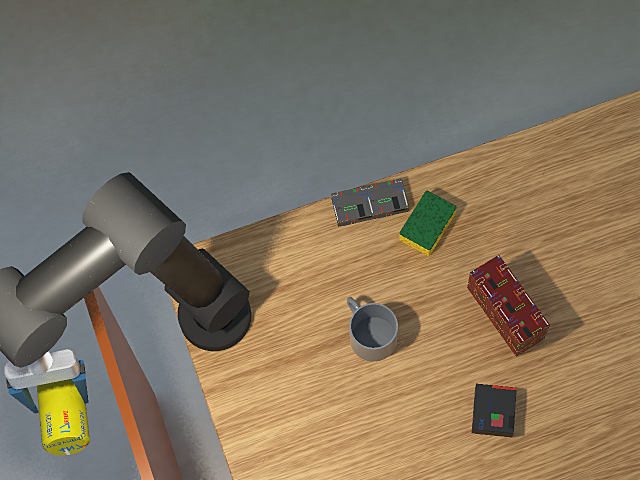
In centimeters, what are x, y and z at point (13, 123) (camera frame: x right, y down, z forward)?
(-80.7, -30.7, 386.6)

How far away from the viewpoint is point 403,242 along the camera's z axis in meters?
2.775

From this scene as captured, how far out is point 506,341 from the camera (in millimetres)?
2690

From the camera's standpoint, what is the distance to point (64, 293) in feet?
6.977

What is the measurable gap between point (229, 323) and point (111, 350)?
22.5 centimetres

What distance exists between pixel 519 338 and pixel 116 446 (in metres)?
1.302

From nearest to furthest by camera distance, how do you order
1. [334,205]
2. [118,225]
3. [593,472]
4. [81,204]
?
[118,225] < [593,472] < [334,205] < [81,204]

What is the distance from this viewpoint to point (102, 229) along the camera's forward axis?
2105 millimetres

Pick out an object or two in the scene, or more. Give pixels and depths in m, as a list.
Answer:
- sponge [427, 223]: 2.748 m
- box [494, 410]: 2.622 m

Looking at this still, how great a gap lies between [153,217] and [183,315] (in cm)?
63.6

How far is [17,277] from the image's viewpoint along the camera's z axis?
7.101 ft

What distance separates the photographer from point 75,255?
211.5cm

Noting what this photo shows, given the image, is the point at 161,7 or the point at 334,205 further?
the point at 161,7

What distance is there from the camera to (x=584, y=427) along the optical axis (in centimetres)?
263.6

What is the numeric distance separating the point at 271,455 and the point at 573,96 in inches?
63.49

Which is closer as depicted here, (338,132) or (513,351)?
(513,351)

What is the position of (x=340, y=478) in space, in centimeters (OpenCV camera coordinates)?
(3.7, 42.5, 261.7)

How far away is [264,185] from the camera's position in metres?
3.779
